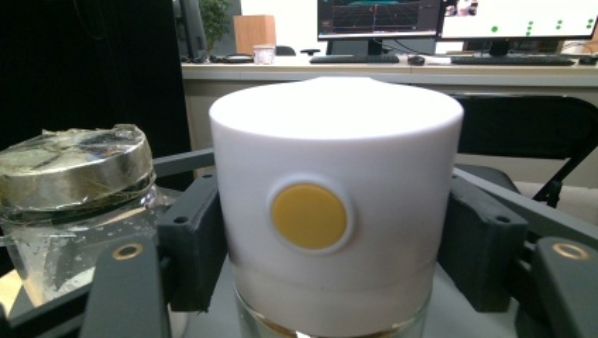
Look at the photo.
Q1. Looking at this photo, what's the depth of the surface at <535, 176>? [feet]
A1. Close to 4 feet.

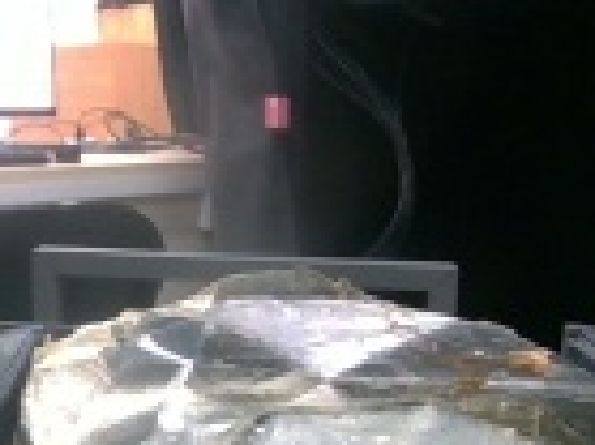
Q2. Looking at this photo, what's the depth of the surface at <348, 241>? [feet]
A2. Close to 6 feet.

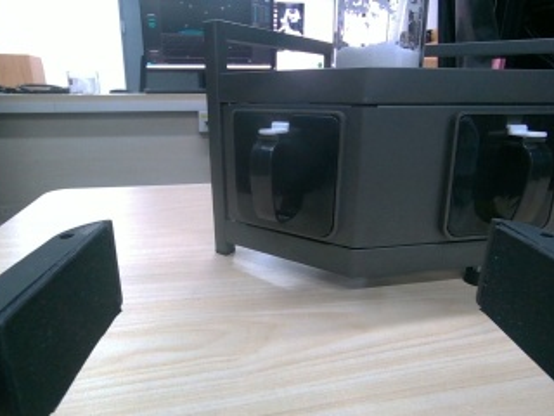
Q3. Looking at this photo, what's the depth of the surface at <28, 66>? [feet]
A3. Close to 10 feet.

